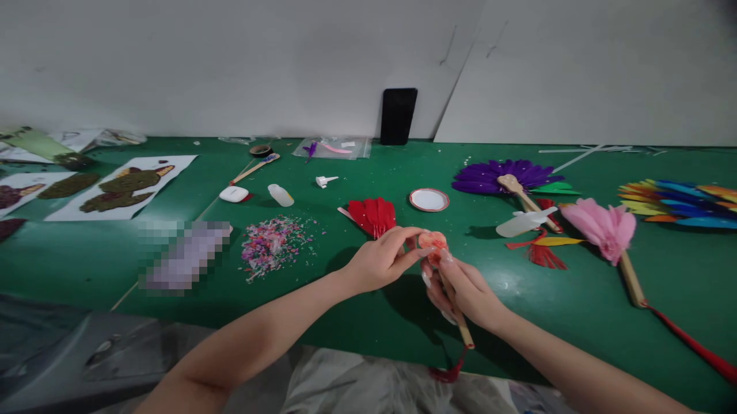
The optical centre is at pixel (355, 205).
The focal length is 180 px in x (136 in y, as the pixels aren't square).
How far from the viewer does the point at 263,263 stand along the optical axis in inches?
11.77

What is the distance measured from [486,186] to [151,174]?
83.4 cm

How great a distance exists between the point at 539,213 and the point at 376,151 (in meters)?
0.39

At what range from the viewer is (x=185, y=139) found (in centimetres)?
61.8

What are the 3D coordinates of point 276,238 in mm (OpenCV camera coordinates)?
(-141, 78, 323)

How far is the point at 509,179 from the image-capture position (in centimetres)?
35.6

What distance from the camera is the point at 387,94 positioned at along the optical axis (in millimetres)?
410

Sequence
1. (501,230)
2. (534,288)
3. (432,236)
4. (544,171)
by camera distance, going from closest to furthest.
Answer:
(432,236) → (534,288) → (501,230) → (544,171)

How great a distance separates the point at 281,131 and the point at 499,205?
24.58 inches

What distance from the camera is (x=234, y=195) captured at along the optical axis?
0.40m

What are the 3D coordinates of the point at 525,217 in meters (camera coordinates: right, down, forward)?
(0.244, 0.024, 0.262)

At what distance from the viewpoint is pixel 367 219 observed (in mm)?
320

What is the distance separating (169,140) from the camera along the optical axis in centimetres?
62.7

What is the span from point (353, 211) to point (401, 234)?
0.470ft

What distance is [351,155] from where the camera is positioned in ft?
1.61

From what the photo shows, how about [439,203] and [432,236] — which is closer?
[432,236]

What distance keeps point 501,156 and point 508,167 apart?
4.06 inches

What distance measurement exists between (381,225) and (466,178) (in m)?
0.25

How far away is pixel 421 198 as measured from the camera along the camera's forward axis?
362 millimetres

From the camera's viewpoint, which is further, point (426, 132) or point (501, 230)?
point (426, 132)

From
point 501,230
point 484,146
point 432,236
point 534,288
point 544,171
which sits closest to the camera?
point 432,236

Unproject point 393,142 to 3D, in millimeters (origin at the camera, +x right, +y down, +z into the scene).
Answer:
(106, -236, 511)

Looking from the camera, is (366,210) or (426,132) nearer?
(366,210)
